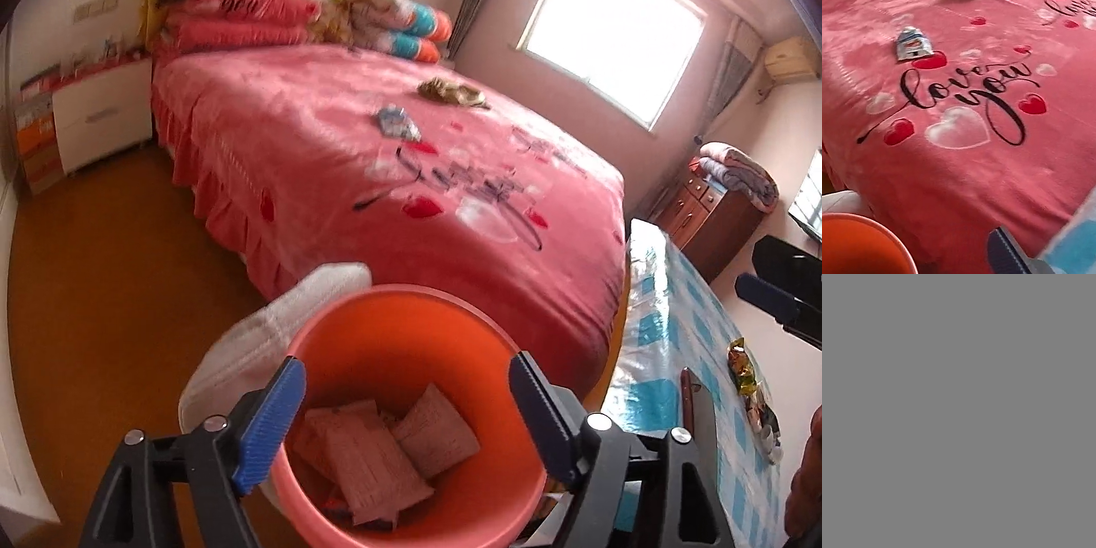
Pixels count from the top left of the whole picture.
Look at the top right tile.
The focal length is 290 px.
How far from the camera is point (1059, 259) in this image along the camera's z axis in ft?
0.69

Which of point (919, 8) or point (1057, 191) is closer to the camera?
point (1057, 191)

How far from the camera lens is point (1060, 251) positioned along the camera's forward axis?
224 mm

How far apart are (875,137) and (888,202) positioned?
0.375 ft

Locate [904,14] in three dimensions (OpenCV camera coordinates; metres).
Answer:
(-0.166, -0.413, 0.920)

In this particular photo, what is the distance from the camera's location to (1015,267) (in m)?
0.09

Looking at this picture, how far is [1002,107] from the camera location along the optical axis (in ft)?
1.65

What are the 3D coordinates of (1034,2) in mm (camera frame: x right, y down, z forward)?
(278, -448, 907)

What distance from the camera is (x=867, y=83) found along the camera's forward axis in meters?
0.60

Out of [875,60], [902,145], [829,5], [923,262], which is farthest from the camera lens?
[829,5]

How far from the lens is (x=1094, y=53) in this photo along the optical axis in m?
0.64

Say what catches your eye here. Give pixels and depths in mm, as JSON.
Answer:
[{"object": "wide bed", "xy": [974, 85], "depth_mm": 564}, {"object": "small blue-and-white packet", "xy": [914, 43], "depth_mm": 699}]

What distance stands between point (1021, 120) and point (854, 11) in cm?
88.8

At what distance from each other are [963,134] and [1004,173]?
0.10 m

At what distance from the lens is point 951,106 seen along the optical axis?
51.3cm

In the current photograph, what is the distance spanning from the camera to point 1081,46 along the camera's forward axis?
66.3 centimetres

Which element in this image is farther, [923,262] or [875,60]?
[875,60]

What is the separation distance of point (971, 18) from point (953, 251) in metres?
0.68
